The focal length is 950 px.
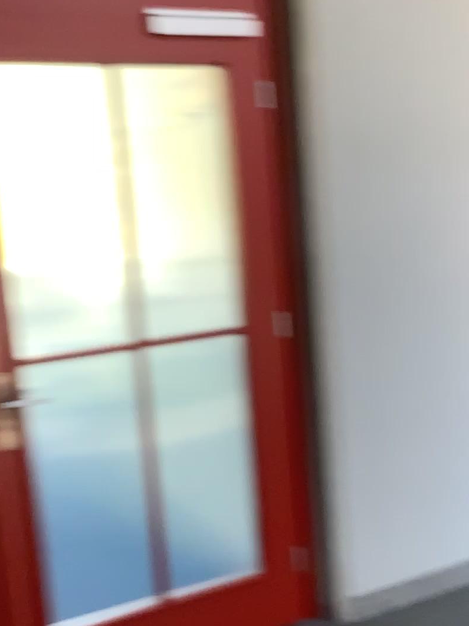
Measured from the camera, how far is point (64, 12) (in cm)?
291

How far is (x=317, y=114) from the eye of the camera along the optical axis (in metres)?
3.26

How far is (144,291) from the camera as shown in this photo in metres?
3.10

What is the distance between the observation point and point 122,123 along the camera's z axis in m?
3.02

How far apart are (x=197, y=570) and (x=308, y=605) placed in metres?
0.48

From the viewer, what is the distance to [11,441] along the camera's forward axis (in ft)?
9.63

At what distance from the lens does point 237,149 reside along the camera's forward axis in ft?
10.5

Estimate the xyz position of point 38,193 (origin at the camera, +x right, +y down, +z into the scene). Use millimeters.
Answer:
(-586, -357, 2920)

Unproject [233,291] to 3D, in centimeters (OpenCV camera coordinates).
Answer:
(0, -7, 324)

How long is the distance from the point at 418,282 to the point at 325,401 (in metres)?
0.58

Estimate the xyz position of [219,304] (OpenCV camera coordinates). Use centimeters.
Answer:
(-5, -3, 323)

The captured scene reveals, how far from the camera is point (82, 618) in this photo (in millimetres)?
3069

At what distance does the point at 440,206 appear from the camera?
3511mm

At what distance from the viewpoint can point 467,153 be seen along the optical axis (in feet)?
11.6

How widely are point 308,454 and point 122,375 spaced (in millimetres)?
763
